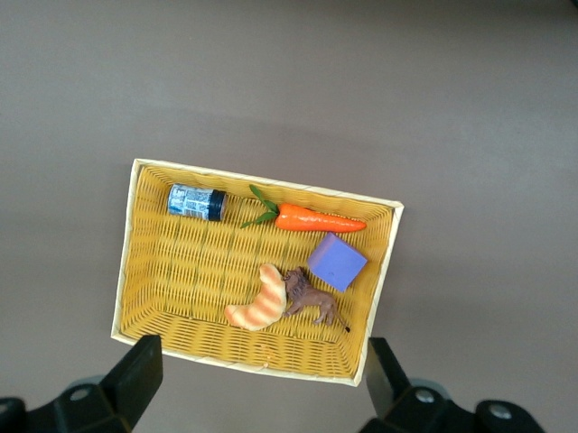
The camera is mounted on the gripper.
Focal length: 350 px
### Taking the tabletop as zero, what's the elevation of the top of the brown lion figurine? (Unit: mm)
About 35 mm

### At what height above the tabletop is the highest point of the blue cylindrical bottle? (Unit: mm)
About 55 mm

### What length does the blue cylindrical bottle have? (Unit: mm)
About 83 mm

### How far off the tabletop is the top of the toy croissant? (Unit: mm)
About 40 mm

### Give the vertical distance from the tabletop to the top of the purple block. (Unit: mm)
About 65 mm

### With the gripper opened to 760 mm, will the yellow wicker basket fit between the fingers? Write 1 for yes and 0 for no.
1

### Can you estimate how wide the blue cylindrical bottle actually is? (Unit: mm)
About 41 mm

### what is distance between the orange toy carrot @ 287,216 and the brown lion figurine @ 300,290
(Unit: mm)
About 119 mm

